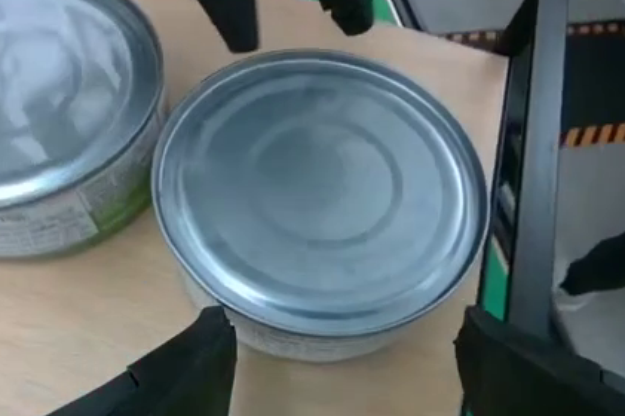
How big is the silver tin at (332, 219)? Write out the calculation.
True size ≈ 8.0 cm
Opposite edges: (221, 69), (409, 322)
Size in the image = √((409 − 221)² + (322 − 69)²) = 315 px
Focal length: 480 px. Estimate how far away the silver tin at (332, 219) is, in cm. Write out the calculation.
Distance = focal length × true size ÷ size in the image = 480 × 8.0 ÷ 315 = 12.2 cm
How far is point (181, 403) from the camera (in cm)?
7.1
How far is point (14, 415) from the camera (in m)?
0.115
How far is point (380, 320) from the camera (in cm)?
10.5
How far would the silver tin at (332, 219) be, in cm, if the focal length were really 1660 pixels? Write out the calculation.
Distance = focal length × true size ÷ size in the image = 1660 × 8.0 ÷ 315 = 42.2 cm
